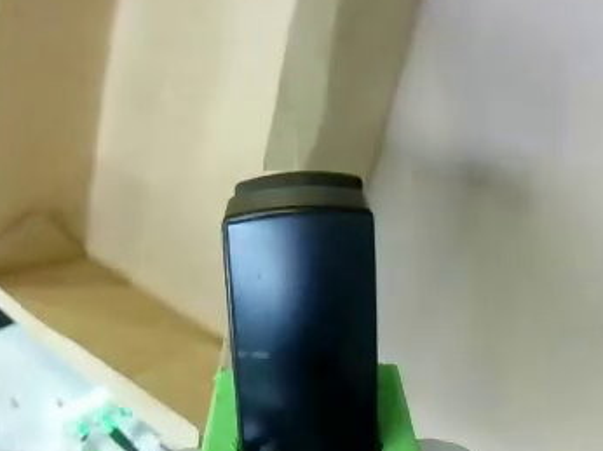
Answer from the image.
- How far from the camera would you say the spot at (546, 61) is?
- 0.232 m.
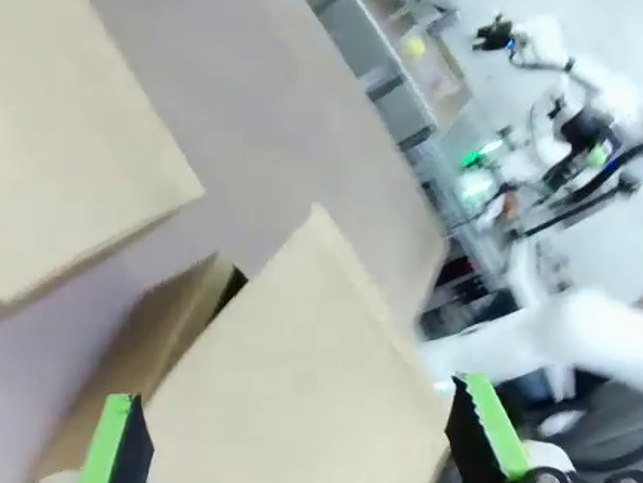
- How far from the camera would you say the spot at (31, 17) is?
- 0.302 m.
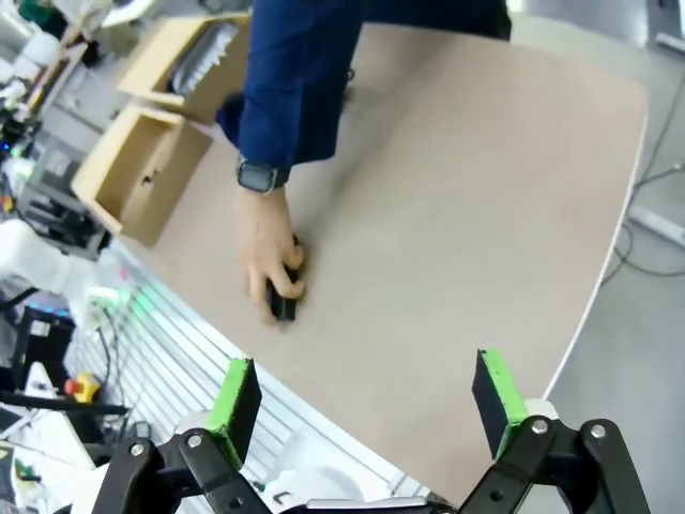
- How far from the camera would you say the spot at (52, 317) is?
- 1.925 m.
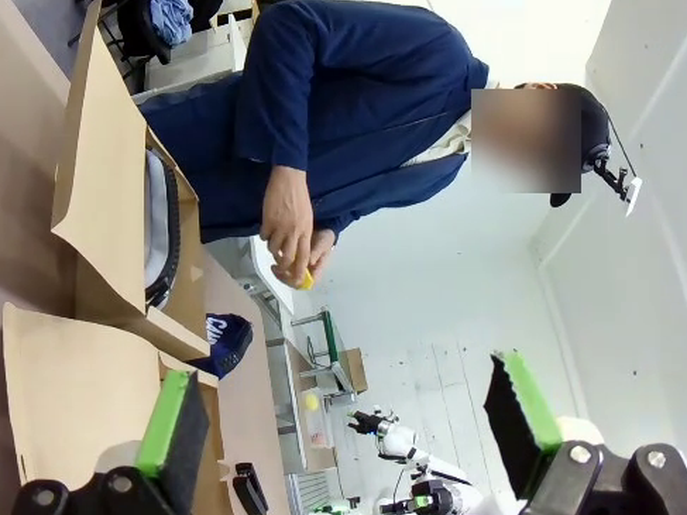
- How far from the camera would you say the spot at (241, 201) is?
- 0.883 m.
